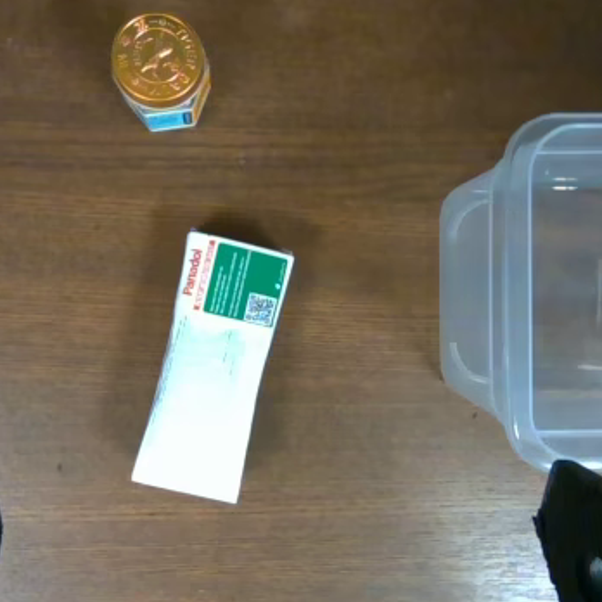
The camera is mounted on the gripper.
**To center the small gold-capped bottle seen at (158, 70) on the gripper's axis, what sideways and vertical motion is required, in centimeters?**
It's 5.0 centimeters left and 5.3 centimeters up in the gripper's frame.

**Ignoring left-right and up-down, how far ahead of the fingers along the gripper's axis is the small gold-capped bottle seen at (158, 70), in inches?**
It's 7.3 inches.

